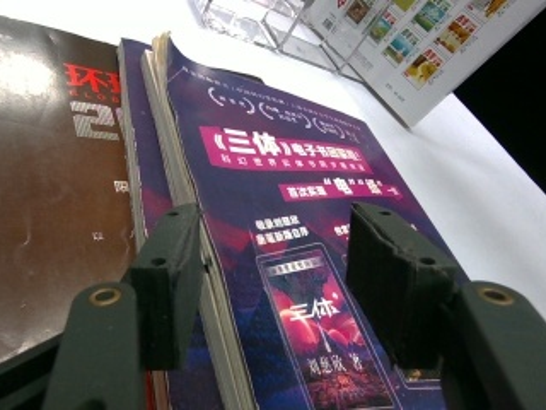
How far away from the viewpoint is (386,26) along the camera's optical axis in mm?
395

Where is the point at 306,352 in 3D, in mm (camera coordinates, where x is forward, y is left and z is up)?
(125, -11, -50)

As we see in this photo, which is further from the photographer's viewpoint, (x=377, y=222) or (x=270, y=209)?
(x=270, y=209)

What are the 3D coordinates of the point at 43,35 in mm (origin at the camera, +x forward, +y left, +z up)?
(177, 116, 86)

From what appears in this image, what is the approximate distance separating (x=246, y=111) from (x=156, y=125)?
0.185ft

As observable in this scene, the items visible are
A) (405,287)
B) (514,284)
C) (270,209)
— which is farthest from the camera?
(514,284)

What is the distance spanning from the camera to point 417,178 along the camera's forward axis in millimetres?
327

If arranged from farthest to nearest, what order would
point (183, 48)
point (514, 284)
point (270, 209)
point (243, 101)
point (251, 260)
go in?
point (514, 284)
point (183, 48)
point (243, 101)
point (270, 209)
point (251, 260)

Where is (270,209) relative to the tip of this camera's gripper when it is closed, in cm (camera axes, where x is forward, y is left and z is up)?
(4.9, 0.2, 0.6)

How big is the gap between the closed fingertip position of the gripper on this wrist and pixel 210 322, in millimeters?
37

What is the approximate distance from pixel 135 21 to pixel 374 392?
0.251m

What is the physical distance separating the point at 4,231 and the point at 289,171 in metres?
0.125

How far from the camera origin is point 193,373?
10.8 cm

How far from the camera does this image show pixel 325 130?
247mm

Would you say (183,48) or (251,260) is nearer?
(251,260)

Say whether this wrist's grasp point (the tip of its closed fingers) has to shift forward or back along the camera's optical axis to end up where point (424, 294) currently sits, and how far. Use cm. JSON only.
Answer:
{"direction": "back", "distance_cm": 4.1}

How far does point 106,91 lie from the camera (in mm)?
176

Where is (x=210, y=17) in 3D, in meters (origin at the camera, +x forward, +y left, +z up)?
(0.304, 0.052, 0.155)

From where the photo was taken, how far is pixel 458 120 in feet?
1.798

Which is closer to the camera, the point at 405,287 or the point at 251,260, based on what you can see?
the point at 405,287

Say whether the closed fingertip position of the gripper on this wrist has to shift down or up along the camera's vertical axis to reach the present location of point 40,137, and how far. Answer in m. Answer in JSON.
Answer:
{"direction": "up", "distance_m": 0.034}

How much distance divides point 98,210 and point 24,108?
56mm

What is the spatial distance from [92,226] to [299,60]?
28.7cm

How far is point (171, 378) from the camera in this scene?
10.3cm

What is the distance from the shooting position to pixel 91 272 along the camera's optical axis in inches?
4.61

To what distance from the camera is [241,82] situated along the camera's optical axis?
0.740 feet

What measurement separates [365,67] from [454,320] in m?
0.388
